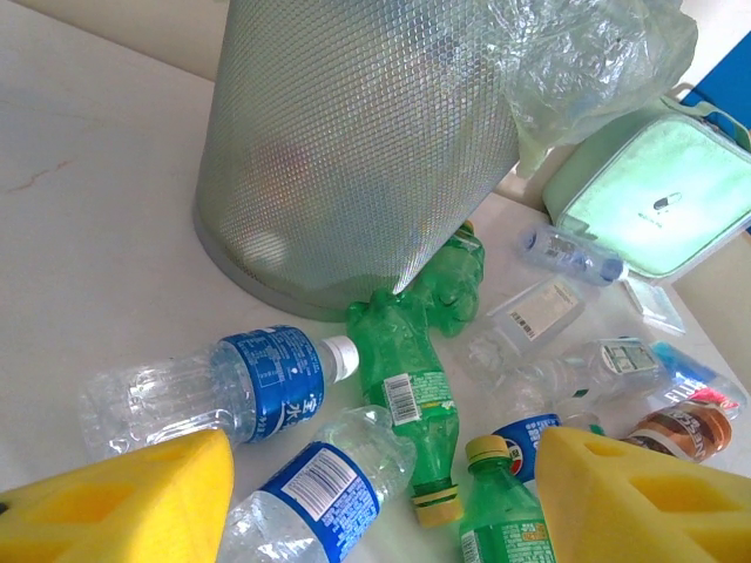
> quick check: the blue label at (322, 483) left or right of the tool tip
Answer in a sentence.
I'm going with left.
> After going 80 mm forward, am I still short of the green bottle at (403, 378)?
Yes.
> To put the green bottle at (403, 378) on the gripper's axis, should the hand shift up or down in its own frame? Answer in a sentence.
Move the gripper down.
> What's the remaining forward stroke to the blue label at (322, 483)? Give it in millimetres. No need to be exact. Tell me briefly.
97 mm in the pointing direction.
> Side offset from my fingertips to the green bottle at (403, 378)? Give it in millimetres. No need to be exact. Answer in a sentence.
It comes to 15 mm to the right.
